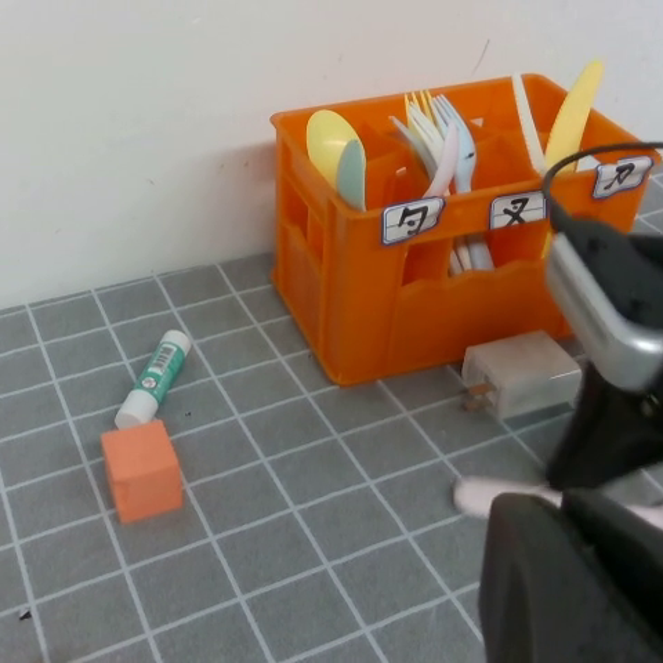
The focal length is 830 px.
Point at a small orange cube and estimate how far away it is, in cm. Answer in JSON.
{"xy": [138, 455], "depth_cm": 46.0}
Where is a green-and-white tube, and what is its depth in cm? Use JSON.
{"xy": [144, 399], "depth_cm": 52.3}
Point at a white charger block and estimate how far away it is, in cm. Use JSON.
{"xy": [528, 373], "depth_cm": 51.5}
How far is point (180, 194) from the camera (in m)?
0.628
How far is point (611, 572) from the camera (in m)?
0.091
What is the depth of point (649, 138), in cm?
75.7
